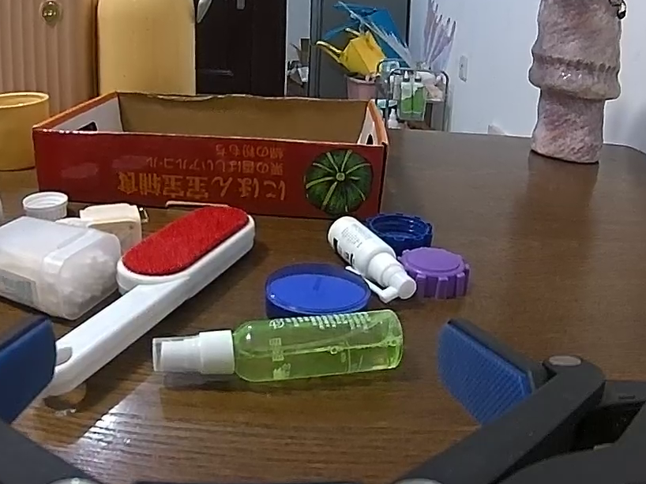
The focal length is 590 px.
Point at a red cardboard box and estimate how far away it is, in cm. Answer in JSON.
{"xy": [208, 168], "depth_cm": 51.0}
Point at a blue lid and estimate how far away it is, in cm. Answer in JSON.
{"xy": [315, 294], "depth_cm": 35.2}
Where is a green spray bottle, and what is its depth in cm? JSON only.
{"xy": [295, 350], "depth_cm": 28.4}
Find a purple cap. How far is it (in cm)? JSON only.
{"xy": [437, 275], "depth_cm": 37.6}
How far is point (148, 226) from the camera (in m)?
0.494
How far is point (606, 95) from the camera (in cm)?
68.0
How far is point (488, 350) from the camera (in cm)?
10.7
